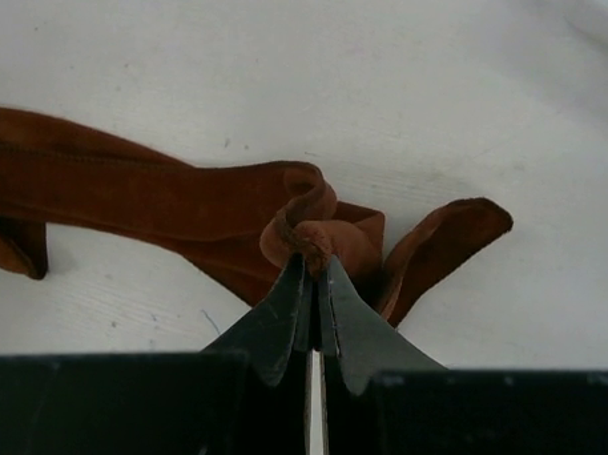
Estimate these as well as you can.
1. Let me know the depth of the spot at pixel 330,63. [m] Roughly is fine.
0.38
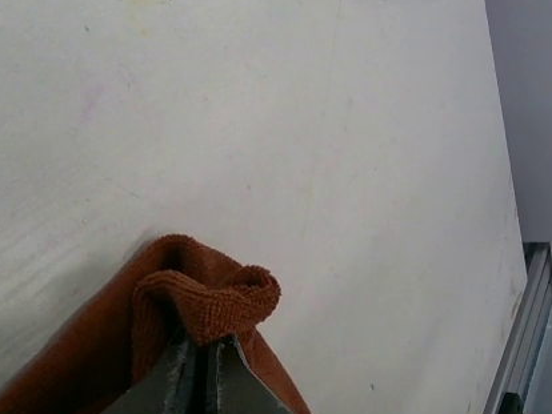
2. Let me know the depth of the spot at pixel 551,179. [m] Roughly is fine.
0.55
